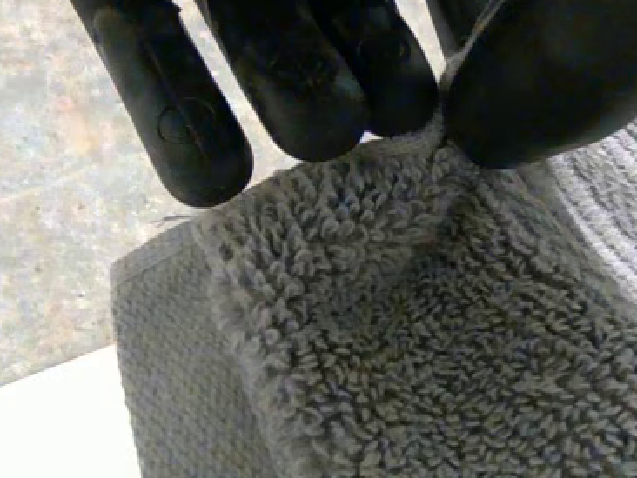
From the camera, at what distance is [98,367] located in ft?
1.545

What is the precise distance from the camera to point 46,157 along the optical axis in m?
0.485

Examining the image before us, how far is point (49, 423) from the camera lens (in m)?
0.404

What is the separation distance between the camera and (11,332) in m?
0.492

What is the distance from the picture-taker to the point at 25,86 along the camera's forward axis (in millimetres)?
474

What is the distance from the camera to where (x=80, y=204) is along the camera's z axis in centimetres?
49.5

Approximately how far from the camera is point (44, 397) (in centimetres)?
44.6

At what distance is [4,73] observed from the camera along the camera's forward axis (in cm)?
47.0
